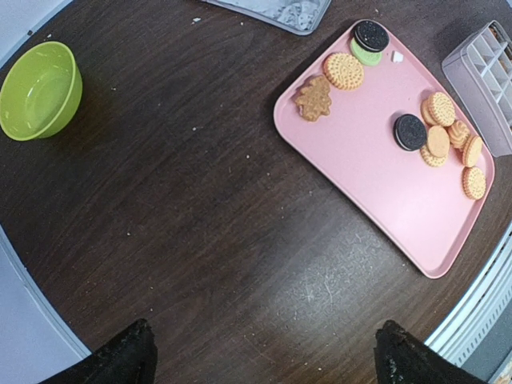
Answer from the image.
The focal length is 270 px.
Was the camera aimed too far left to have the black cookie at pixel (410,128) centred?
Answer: Yes.
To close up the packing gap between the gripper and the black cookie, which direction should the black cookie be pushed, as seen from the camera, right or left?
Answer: Left.
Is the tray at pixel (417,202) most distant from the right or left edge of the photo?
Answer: Left.
